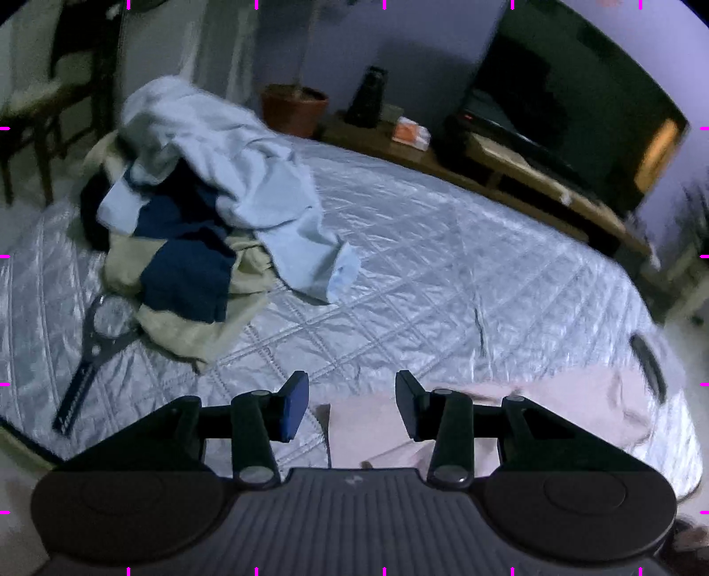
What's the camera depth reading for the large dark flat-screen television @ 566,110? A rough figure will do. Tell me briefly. It's roughly 936 mm from the lens.
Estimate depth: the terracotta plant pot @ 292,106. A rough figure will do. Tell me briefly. The terracotta plant pot @ 292,106 sits about 926 mm away.
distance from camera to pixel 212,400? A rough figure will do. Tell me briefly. About 246 mm from the camera.
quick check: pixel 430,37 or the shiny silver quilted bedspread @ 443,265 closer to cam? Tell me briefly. The shiny silver quilted bedspread @ 443,265, it seems.
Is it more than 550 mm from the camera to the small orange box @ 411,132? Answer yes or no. Yes.
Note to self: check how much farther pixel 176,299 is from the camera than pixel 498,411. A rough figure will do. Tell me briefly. Just about 178 mm.
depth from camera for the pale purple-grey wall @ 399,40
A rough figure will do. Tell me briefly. Estimated at 1056 mm.
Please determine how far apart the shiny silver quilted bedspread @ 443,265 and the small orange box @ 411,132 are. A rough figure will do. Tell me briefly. approx 876 mm
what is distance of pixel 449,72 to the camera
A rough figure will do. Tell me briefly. Roughly 1134 mm from the viewpoint.
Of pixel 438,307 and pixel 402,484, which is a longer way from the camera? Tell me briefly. Pixel 438,307 is the farther one.
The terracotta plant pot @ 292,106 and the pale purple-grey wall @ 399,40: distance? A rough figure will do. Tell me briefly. 616 mm
